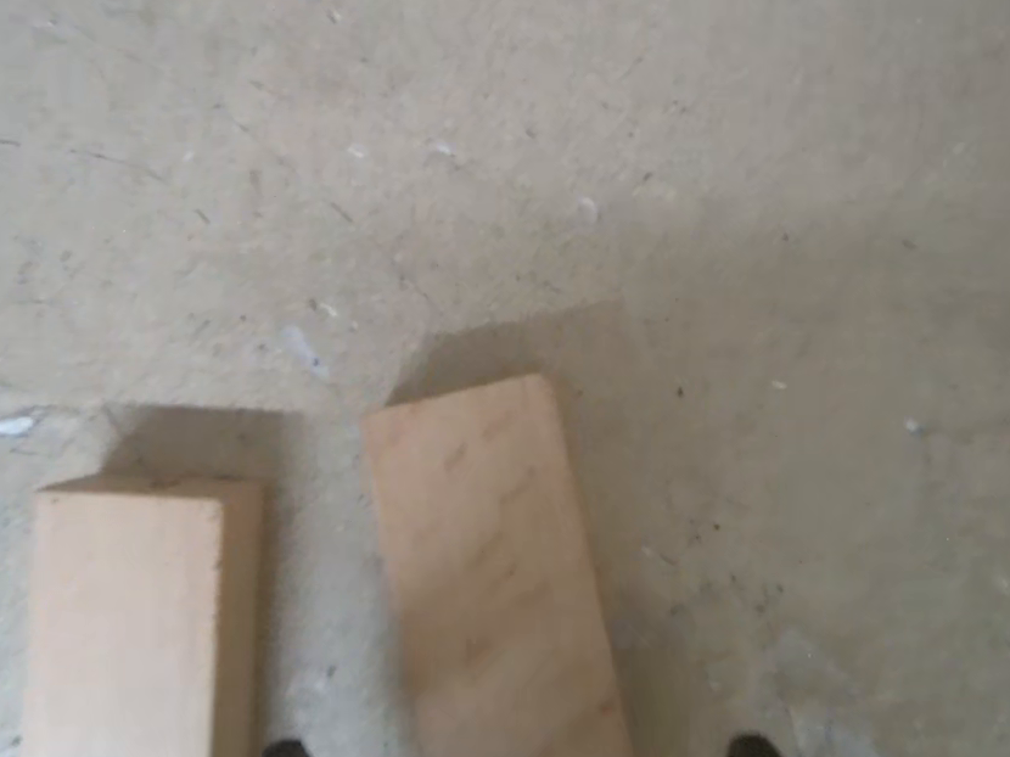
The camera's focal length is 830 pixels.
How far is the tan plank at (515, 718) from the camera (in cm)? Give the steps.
True span ≈ 2.5 cm
Edges: (418, 739), (619, 697)
Span in the image = √((619 - 418)² + (739 - 697)²) = 205 px
Depth = focal length × true span / span in the image = 830 × 2.5 / 205 = 10.1 cm
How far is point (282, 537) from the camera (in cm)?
11.5
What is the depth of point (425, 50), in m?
0.12
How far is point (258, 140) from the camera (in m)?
0.12
